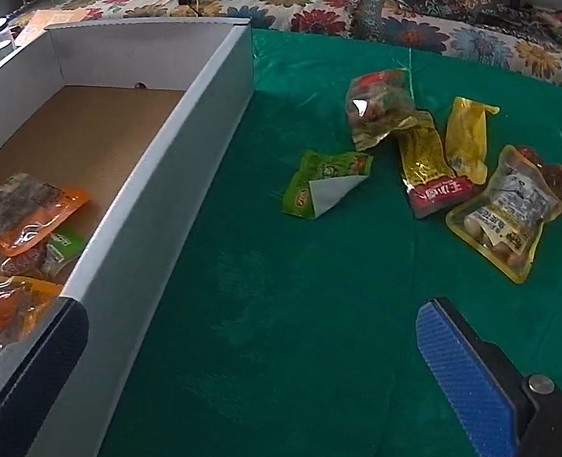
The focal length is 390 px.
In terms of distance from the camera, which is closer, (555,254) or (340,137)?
(555,254)

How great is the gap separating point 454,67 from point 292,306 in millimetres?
482

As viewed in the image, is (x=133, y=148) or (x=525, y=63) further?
(x=525, y=63)

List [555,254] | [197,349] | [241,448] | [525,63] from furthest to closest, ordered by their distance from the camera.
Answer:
[525,63] > [555,254] > [197,349] > [241,448]

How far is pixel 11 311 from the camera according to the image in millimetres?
251

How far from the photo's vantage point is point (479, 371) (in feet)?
0.252

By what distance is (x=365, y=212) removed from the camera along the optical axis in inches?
13.93

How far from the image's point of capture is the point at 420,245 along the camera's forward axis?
0.330 metres

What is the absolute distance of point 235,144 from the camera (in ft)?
1.353

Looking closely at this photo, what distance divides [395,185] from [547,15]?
3.532 feet

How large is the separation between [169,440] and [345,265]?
0.193 meters

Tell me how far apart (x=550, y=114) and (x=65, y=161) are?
0.670m

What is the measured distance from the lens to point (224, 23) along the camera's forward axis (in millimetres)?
399

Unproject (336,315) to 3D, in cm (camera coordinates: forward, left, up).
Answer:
(29.0, -4.3, -6.7)

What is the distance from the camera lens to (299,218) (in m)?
0.349

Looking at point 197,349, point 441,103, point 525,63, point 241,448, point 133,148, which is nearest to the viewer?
point 241,448

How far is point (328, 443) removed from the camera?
229 millimetres

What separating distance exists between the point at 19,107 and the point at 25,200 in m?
0.186

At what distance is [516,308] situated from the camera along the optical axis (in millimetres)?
286

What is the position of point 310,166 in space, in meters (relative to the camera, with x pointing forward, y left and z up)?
(0.378, -0.029, 0.061)

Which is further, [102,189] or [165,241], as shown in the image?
[102,189]

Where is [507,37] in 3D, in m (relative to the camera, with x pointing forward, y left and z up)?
(0.821, -0.624, 0.487)

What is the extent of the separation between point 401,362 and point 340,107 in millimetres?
314
